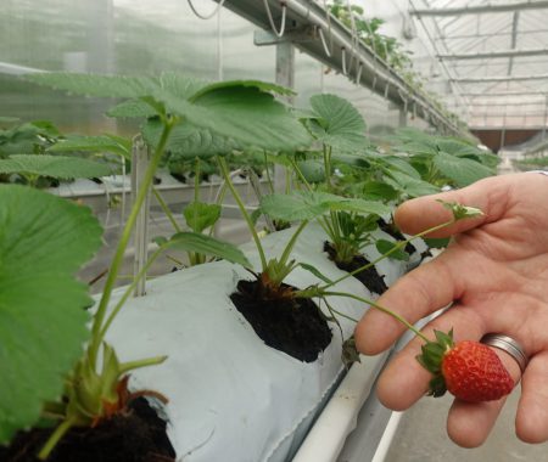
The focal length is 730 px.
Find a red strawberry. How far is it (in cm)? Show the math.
Position in the image: (464, 370)
Endpoints: (423, 351), (512, 389)
Size in the image = sqrt((512 - 423)^2 + (389 - 351)^2) = 97 px
Physical size ≈ 3.9 cm
Distance = focal length * physical size / size in the image = 730 * 3.9 / 97 = 29.4 cm
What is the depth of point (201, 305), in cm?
33.6
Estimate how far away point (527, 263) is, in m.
0.44
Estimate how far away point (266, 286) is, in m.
0.37
